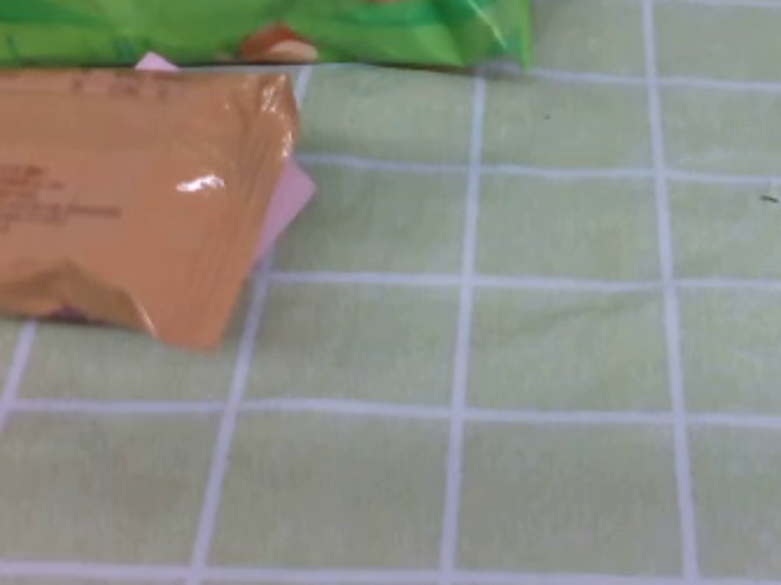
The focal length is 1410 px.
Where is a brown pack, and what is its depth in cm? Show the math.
Location: (36, 194)
Edges: (52, 313), (56, 71)
Size in pixels = √((56 - 52)² + (313 - 71)²) = 242 px
Physical size ≈ 5.4 cm
Distance from the camera = focal length · physical size / size in pixels = 1410 · 5.4 / 242 = 31.5 cm
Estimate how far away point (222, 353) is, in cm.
31.5
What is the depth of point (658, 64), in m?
0.402
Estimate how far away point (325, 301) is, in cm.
32.8
